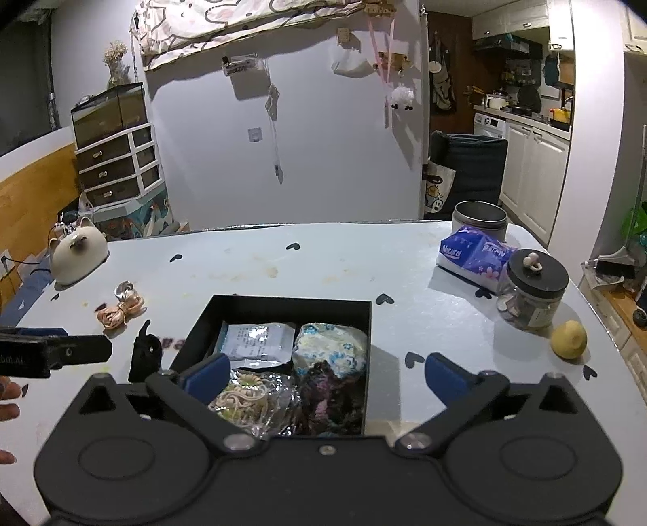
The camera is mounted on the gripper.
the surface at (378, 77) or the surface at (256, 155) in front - the surface at (378, 77)
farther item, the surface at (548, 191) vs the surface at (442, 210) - the surface at (548, 191)
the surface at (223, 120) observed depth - 1040 mm
